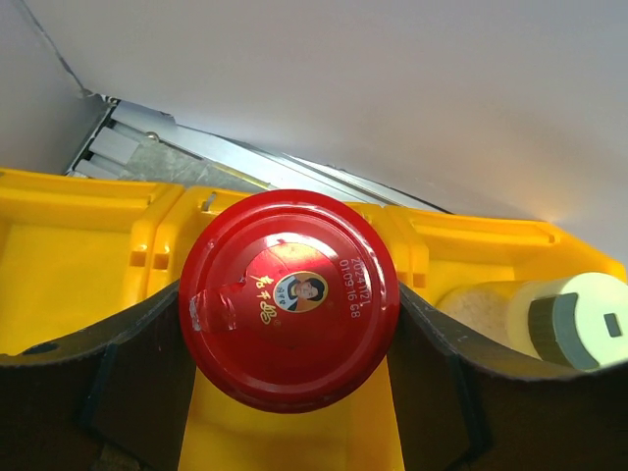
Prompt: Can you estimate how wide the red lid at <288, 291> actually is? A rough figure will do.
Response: 0.06 m

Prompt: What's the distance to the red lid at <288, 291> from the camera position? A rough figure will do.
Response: 0.11 m

